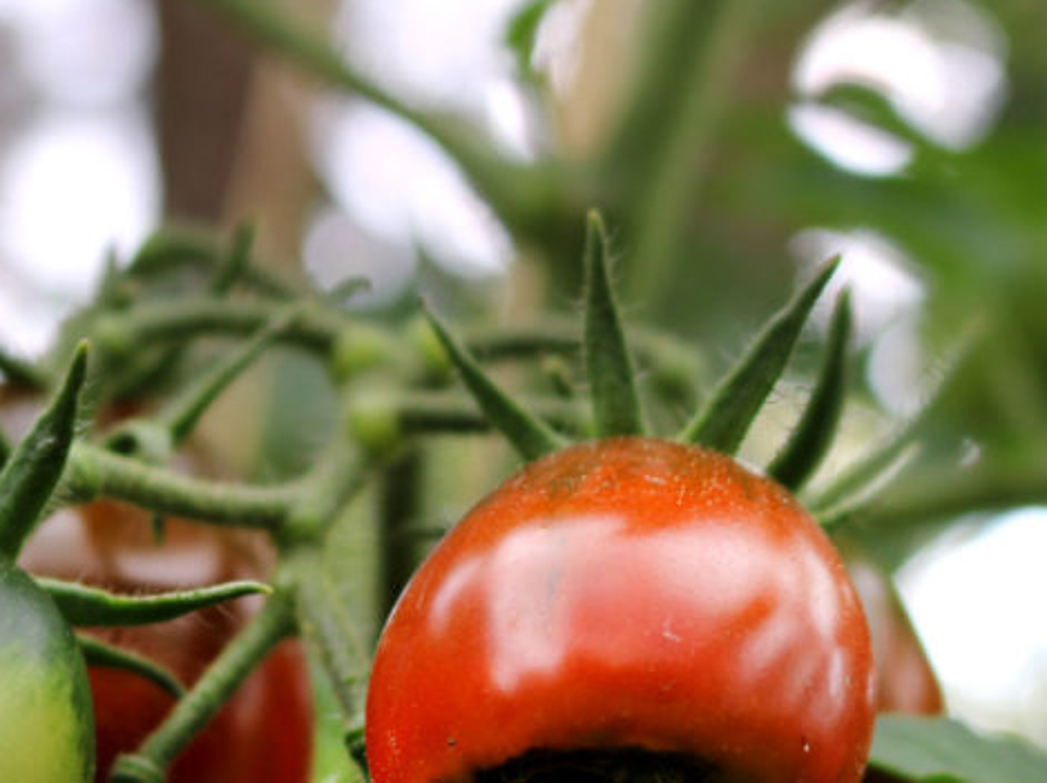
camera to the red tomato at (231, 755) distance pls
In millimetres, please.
Maybe 291 mm.
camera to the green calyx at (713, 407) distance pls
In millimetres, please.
Maybe 257 mm.
